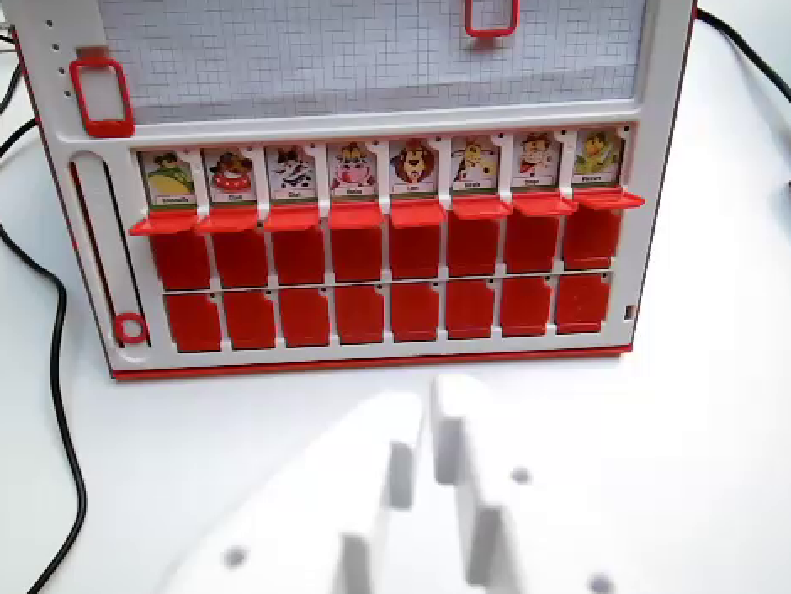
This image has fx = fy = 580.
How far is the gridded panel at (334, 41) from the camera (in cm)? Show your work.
Real size ≈ 24.2 cm
Opposite edges: (113, 53), (642, 26)
Size in the image = √((642 − 113)² + (53 − 26)²) = 530 px
Depth = focal length × real size ÷ size in the image = 580 × 24.2 ÷ 530 = 26.5 cm
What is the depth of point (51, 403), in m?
0.342
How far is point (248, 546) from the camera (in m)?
0.065
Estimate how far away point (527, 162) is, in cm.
30.1
